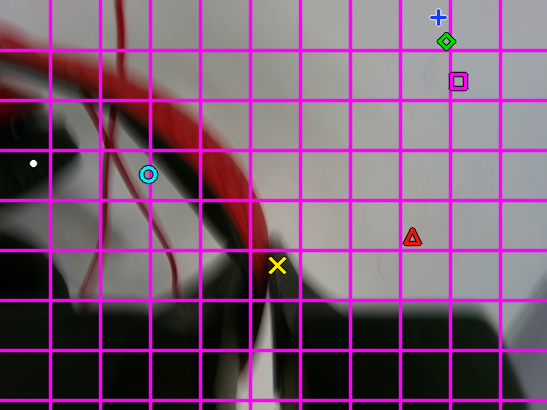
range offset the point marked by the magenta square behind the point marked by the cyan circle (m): 0.063
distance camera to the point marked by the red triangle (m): 0.329
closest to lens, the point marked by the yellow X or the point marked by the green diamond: point marked by the yellow X
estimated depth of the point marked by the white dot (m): 0.124
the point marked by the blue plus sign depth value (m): 0.308
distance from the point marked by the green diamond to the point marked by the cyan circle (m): 0.294
